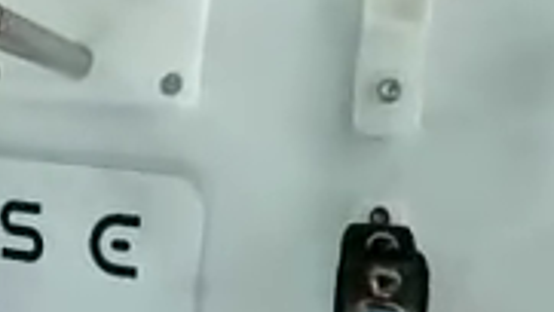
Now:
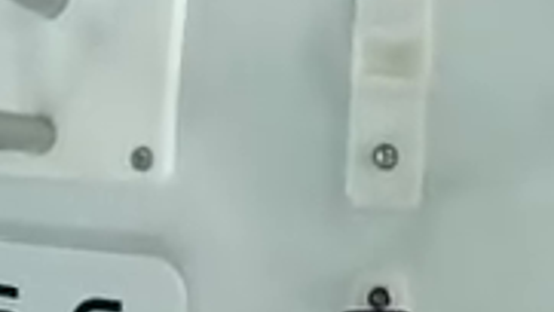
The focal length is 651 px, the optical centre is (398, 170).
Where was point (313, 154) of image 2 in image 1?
[325, 88]
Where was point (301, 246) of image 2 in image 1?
[310, 170]
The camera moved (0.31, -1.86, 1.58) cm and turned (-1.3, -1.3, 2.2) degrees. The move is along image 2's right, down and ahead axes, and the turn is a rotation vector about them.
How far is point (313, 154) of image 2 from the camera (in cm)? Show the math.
Match in image 1: (325, 88)
Lens distortion: small
With the camera's turn undone = (325, 88) rotated by (1.3, 1.3, -2.2) degrees = (336, 76)
Parallax in y = 76 − 154 = -78 px
Pixels from centre = 76 − 170 = -94 px
Depth = (focal length × move down − pixels from centre × move ahead) / parallax = (651 × (-1.86) − (-94) × 1.58) / (-78) = (-1210.86 − (-148.52)) / (-78) = -1062.34 / (-78) = 13.6 cm
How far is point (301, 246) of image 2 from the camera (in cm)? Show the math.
Match in image 1: (310, 170)
Lens distortion: small
With the camera's turn undone = (310, 170) rotated by (1.3, 1.3, -2.2) degrees = (325, 158)
Parallax in y = 158 − 246 = -88 px
Pixels from centre = 158 − 170 = -12 px
Depth = (focal length × move down − pixels from centre × move ahead) / parallax = (651 × (-1.86) − (-12) × 1.58) / (-88) = (-1210.86 − (-18.96)) / (-88) = -1191.9 / (-88) = 13.5 cm
